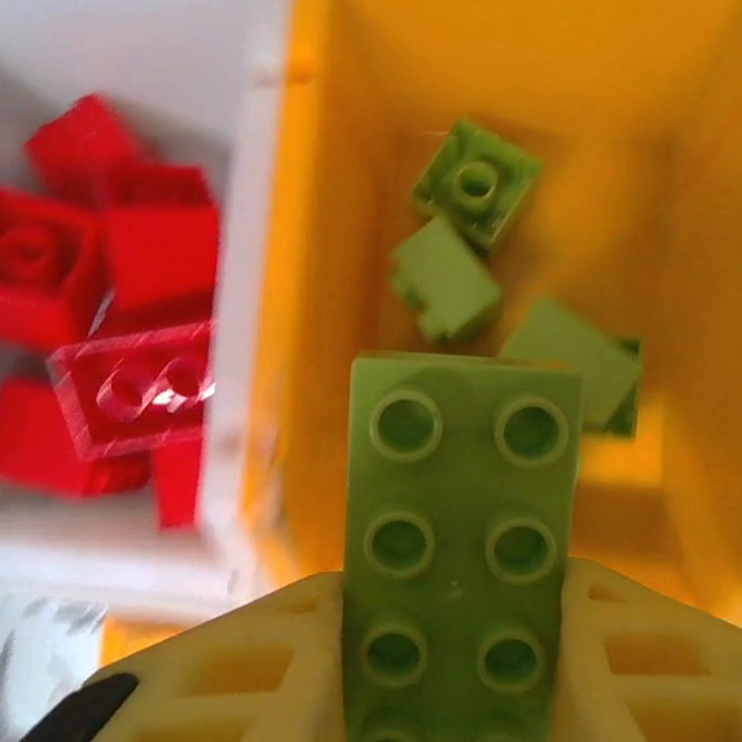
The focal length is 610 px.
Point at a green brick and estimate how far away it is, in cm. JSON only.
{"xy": [466, 444], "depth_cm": 8.0}
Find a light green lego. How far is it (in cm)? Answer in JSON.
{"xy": [441, 279], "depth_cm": 17.9}
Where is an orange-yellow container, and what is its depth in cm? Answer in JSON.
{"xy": [660, 108], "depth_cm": 18.7}
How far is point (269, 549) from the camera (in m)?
0.139
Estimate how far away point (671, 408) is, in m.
0.194
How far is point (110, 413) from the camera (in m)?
0.170
